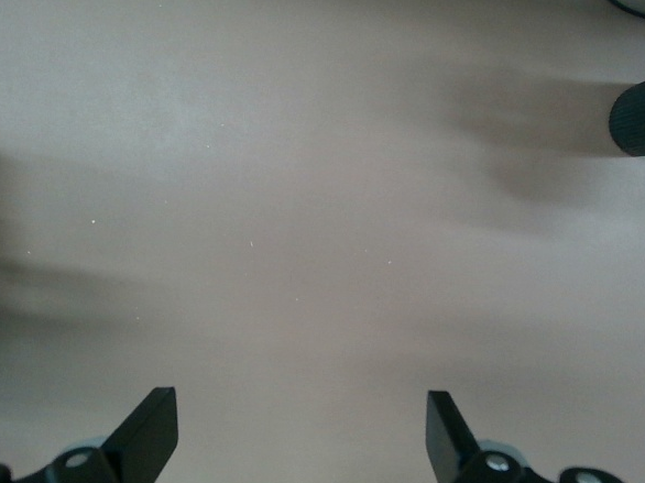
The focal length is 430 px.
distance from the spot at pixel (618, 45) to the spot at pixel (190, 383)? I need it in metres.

About 0.740 metres

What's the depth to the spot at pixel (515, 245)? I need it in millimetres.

About 576 millimetres

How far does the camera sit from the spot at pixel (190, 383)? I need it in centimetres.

About 61.6 centimetres

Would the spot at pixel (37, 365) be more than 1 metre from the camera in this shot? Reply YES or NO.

NO

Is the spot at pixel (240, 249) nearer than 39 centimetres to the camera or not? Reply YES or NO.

NO

